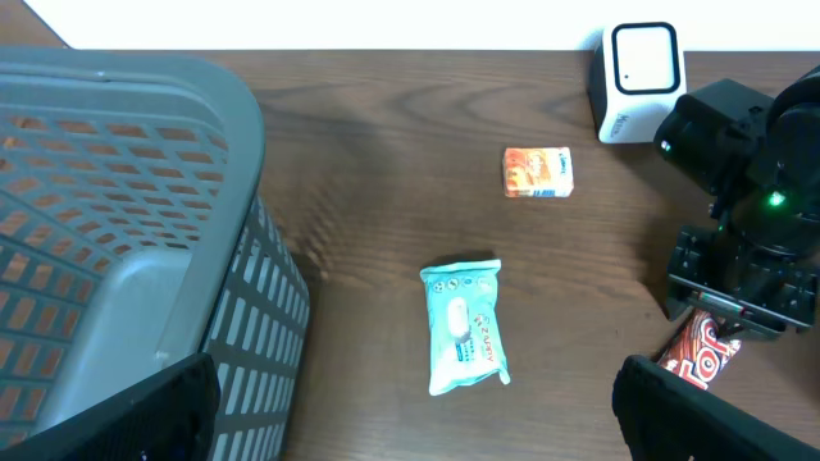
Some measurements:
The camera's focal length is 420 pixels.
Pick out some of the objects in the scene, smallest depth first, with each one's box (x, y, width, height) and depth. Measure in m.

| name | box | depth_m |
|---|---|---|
| light blue snack packet | [420, 260, 90, 136] | 0.415 |
| gray plastic basket | [0, 47, 309, 413] | 0.427 |
| white and black box | [588, 22, 99, 121] | 0.466 |
| orange and white packet | [502, 147, 72, 50] | 0.474 |

